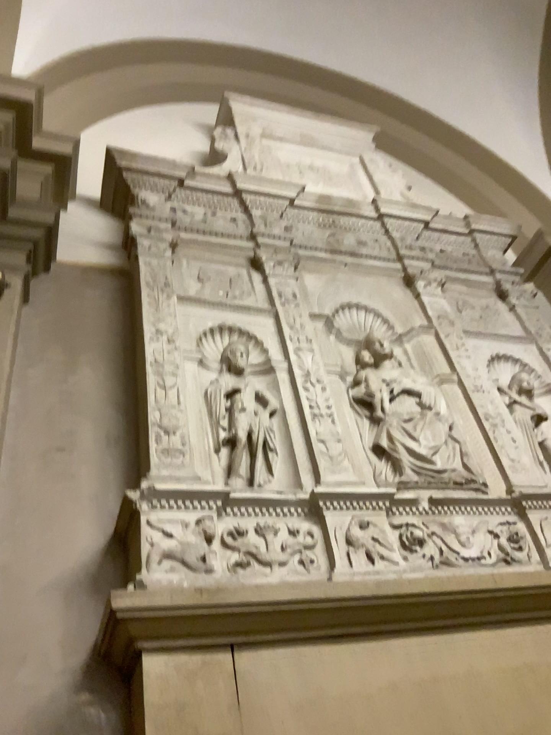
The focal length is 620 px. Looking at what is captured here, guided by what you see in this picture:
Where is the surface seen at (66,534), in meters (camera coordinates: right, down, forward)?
(-0.63, 0.50, 1.85)

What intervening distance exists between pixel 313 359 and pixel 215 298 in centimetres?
49

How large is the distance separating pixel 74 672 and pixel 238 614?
0.47 meters

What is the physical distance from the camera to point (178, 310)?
244 cm

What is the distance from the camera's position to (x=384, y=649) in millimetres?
1669

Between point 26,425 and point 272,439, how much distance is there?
2.74ft

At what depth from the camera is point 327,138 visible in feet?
12.3

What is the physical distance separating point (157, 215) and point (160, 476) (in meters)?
1.32

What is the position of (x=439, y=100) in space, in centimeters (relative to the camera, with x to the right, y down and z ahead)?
(112, -183, 428)

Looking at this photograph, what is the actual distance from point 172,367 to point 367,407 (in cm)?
77

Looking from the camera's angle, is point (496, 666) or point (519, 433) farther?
point (519, 433)

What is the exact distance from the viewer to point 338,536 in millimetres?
1896

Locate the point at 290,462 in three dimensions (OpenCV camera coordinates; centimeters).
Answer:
(5, 33, 211)

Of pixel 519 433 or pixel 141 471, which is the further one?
pixel 519 433

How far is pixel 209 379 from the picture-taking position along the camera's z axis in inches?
88.9

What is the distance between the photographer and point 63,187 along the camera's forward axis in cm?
272

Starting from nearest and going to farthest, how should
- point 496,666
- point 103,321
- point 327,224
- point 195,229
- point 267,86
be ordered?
point 496,666 → point 103,321 → point 195,229 → point 327,224 → point 267,86

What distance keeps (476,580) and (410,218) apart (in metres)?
2.16

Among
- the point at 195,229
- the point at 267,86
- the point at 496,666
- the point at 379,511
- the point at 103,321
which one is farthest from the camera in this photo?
the point at 267,86

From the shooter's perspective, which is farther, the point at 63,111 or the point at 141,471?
the point at 63,111

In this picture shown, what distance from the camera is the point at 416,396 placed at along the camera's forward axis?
2490 millimetres

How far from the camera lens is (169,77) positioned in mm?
3848

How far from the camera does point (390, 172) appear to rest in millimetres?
3668
